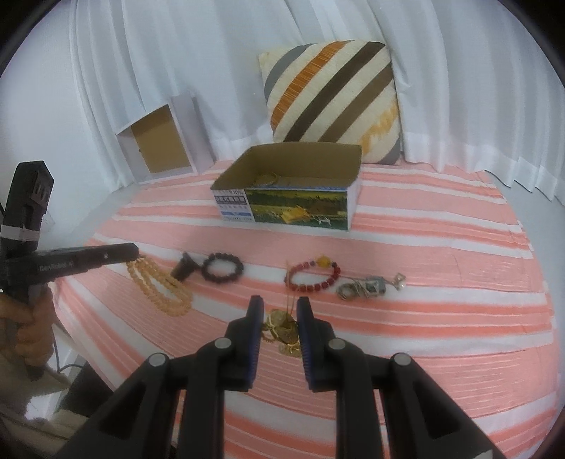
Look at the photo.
Seen from the camera, the surface at (x=337, y=71) lies at a depth of 41.4 centimetres.
The surface at (x=255, y=158) appears at a camera distance of 53.6 centimetres.
A string stretched from the surface at (x=360, y=225) to the surface at (x=266, y=200) would measure 17.3 centimetres.
The camera's distance to the surface at (x=213, y=357) comes out to 6.6 centimetres.
Relative to the camera, the surface at (x=360, y=225) is deeper than the surface at (x=285, y=374) by 15.6 centimetres.
As the crow flies, the surface at (x=213, y=357) to the surface at (x=337, y=71) is 62.3 centimetres.
The distance from the camera to the surface at (x=210, y=252) is 39.0 centimetres.
From the lens, the surface at (x=266, y=200) is about 37.5 centimetres away.
